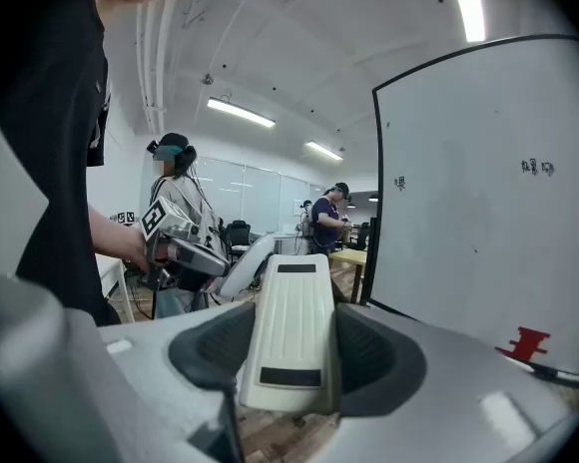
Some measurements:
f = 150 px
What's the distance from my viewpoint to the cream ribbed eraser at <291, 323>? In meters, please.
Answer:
The camera is 0.08 metres from the cream ribbed eraser at <291, 323>.
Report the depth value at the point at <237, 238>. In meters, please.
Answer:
Looks like 3.50 metres.
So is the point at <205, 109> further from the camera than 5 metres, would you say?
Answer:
Nope
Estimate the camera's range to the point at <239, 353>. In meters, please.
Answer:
It's about 0.07 metres away.
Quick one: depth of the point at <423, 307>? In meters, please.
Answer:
Roughly 0.36 metres from the viewpoint.
